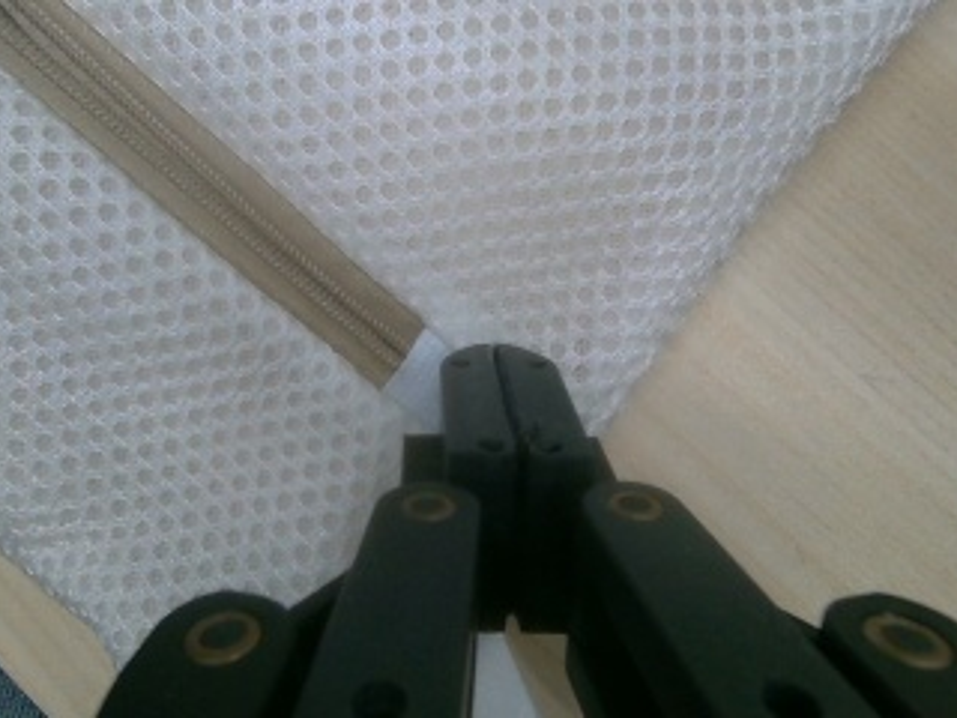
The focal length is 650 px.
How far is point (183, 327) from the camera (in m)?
0.11
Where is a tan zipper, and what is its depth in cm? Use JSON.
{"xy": [219, 192], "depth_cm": 11.0}
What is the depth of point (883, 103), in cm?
10.9
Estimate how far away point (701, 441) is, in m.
0.11
